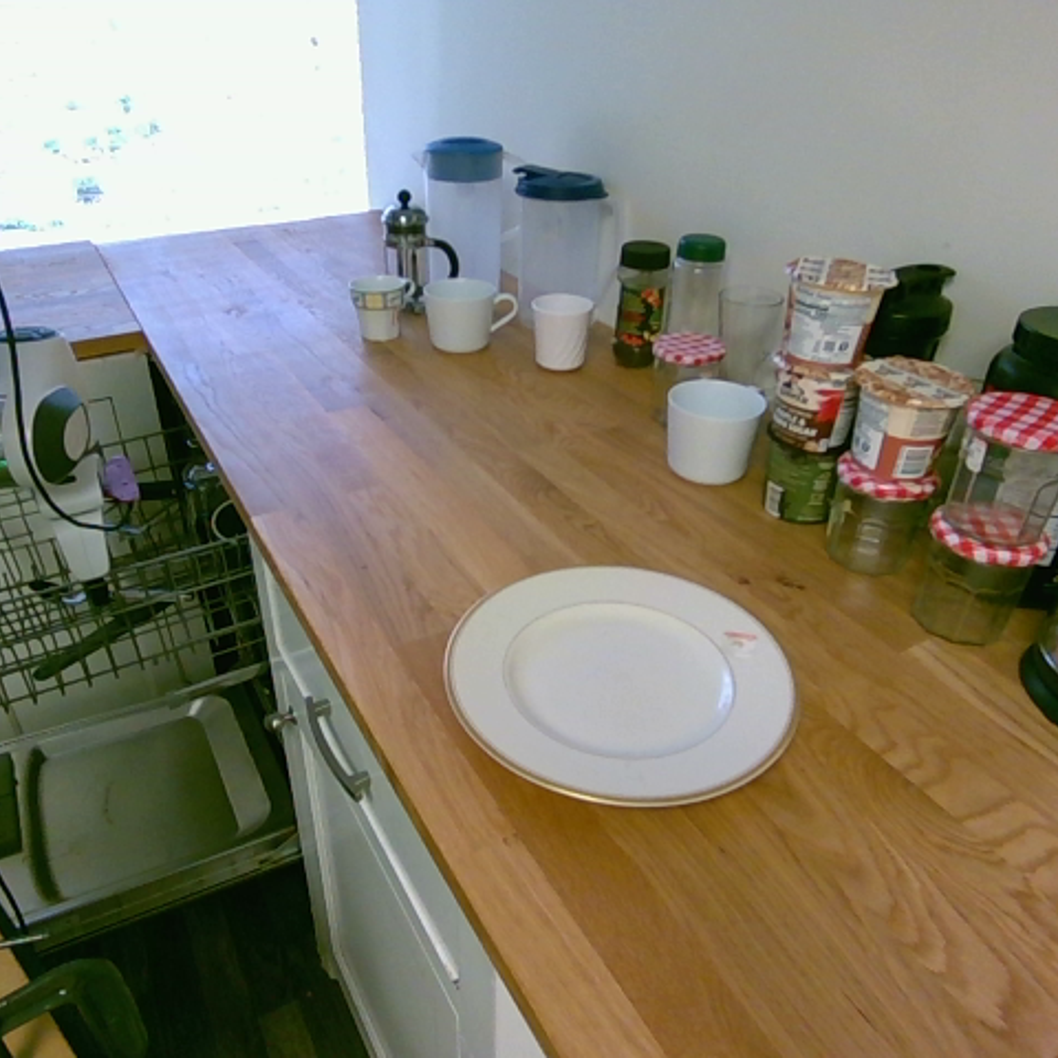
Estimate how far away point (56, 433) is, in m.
0.804
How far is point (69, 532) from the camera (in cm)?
89.5
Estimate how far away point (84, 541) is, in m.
0.903
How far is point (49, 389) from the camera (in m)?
0.830
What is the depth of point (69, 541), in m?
0.896
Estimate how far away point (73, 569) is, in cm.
91.1
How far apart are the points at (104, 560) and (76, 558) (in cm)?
2.9
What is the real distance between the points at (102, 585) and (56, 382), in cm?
28.7
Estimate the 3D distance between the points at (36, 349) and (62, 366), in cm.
3.2
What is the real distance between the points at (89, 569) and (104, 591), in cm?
13.3
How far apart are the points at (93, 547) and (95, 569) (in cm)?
2.7
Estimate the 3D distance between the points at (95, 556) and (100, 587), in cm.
13.4
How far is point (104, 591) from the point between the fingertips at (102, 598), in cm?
2.0
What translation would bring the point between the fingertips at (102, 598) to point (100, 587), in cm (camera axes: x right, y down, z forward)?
0.8, -1.5, -2.3
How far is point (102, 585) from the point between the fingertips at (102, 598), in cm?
3.1
